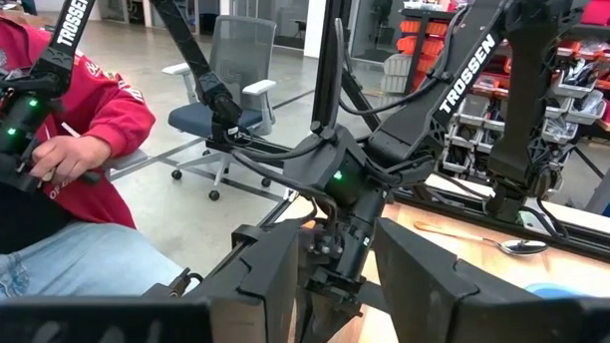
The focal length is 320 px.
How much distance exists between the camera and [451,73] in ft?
1.115

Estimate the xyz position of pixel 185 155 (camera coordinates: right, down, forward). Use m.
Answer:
(-0.943, -0.129, 2.547)

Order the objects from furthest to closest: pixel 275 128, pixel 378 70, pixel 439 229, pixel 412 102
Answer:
pixel 378 70 > pixel 275 128 > pixel 439 229 > pixel 412 102

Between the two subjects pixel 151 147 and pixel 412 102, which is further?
pixel 151 147

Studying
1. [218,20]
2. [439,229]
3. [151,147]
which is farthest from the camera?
[151,147]

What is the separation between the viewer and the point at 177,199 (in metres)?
1.994

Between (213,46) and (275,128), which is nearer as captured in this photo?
(213,46)

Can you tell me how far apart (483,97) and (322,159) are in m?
2.054

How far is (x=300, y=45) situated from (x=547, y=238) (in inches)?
229.30

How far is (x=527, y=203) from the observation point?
615 mm

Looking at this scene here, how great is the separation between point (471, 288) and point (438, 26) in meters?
2.543

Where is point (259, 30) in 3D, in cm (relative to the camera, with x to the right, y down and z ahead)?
(-29.1, -90.4, 207.2)

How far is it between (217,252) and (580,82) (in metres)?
2.090

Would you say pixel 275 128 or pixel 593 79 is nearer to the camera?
pixel 593 79

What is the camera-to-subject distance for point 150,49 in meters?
5.217

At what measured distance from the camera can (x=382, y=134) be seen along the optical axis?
0.343 m

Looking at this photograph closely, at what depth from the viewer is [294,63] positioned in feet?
18.277

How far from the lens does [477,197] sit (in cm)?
64.5

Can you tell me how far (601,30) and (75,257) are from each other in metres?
2.373

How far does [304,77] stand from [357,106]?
4648 millimetres

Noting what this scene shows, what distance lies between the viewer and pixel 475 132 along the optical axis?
2007 mm

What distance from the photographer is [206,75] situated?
0.700m

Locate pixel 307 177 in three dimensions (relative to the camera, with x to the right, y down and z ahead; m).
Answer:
(0.002, 0.006, 0.269)
